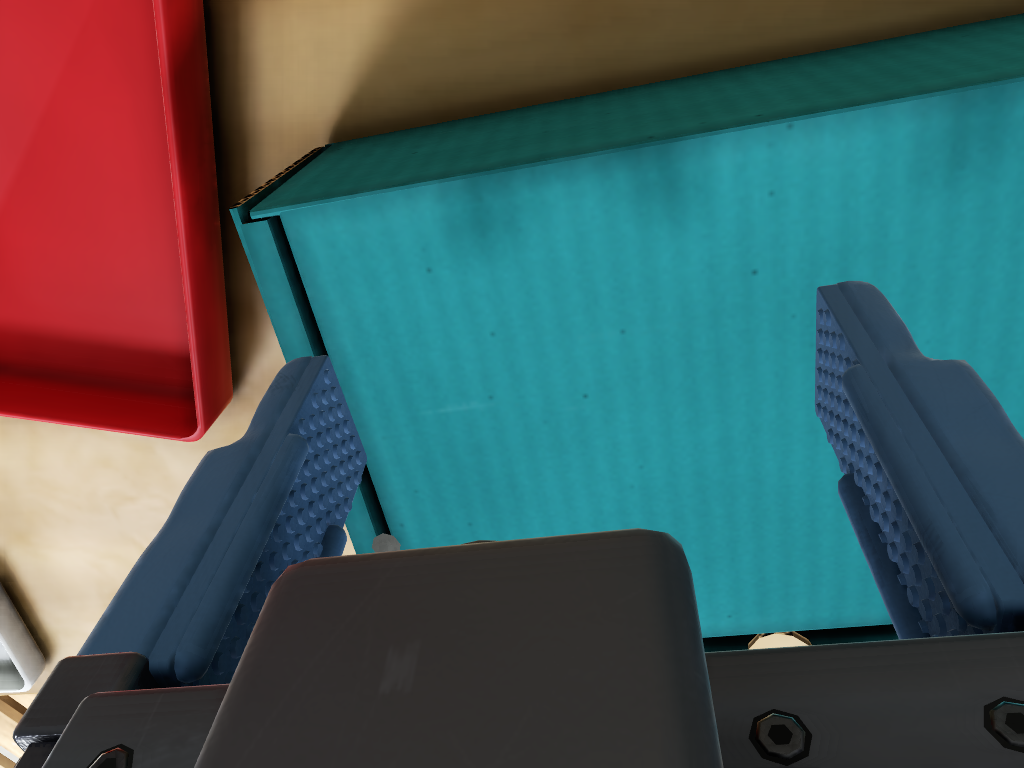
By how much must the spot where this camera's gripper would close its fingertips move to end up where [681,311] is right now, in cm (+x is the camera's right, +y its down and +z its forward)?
(3.1, -1.7, 3.7)

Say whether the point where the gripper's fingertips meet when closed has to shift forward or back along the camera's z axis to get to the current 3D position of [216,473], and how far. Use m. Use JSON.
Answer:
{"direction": "back", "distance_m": 0.030}

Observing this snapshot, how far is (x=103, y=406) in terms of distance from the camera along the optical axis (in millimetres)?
296

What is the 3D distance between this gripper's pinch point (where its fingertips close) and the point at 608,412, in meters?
0.057

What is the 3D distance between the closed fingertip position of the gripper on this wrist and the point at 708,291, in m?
0.055

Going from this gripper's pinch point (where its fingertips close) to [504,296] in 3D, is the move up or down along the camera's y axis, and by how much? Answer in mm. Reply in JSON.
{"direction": "up", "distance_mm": 21}

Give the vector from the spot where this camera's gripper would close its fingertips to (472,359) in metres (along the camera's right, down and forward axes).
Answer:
(-0.022, -0.006, 0.049)

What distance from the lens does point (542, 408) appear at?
21.3 cm

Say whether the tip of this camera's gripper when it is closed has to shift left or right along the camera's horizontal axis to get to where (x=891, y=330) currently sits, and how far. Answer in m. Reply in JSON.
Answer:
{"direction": "right", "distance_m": 0.049}

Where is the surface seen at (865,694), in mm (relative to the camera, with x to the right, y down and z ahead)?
(29, 26, 64)

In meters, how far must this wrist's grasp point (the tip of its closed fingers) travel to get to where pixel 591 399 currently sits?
0.053

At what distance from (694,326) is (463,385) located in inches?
2.48

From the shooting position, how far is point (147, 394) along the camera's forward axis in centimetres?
30.6

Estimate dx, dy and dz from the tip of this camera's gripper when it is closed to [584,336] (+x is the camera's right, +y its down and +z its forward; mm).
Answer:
(7, -11, 43)

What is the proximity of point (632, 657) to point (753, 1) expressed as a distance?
0.761ft

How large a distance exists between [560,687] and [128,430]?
0.918ft

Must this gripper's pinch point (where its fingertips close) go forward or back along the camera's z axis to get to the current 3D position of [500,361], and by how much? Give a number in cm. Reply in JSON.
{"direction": "forward", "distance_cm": 4.9}

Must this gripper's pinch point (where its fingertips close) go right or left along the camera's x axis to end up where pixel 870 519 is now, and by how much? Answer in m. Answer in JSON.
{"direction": "right", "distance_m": 0.045}

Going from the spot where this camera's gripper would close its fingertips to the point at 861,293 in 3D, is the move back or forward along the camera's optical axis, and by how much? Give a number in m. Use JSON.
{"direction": "back", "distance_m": 0.022}

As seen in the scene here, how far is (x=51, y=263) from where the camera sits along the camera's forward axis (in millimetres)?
285
